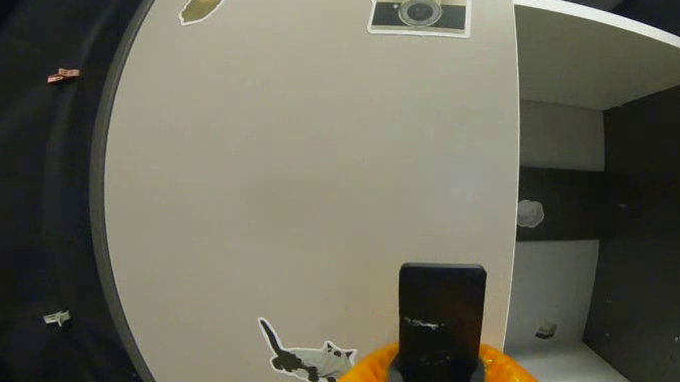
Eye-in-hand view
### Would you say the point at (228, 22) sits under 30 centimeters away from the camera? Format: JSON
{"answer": true}

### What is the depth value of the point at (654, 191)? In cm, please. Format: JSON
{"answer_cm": 24.5}

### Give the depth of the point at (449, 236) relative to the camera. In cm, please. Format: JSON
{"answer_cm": 13.4}

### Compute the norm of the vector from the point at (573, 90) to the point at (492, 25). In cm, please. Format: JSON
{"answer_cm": 28.1}

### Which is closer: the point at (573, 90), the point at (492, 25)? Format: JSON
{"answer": "point at (492, 25)"}

